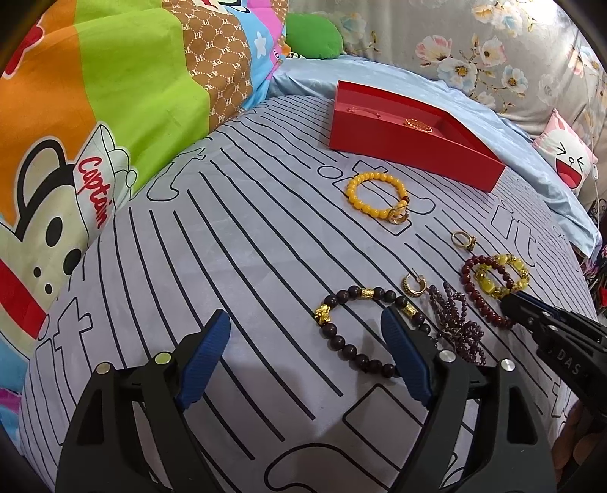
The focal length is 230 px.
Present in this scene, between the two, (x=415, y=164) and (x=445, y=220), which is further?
(x=415, y=164)

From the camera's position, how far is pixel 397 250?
6.50 inches

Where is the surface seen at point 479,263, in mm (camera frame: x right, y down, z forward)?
(149, 15, 157)

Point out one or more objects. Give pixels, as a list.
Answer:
- cartoon-monkey quilt (95, 125)
- floral cover (474, 49)

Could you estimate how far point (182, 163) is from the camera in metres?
0.21

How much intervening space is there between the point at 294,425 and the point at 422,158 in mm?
284

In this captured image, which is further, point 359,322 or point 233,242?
point 233,242

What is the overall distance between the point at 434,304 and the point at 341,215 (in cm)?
9.8

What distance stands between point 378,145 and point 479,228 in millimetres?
146

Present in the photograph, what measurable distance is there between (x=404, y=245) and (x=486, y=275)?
0.09 m

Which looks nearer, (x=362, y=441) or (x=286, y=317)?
(x=362, y=441)

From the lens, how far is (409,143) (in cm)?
22.7

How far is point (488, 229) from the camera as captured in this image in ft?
0.64

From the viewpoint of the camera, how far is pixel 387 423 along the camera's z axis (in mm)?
89

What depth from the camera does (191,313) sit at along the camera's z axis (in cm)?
11.9

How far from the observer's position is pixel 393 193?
0.21 meters

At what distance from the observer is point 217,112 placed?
0.28 metres

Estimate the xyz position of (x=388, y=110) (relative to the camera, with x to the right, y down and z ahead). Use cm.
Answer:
(17.3, -27.7, 39.4)
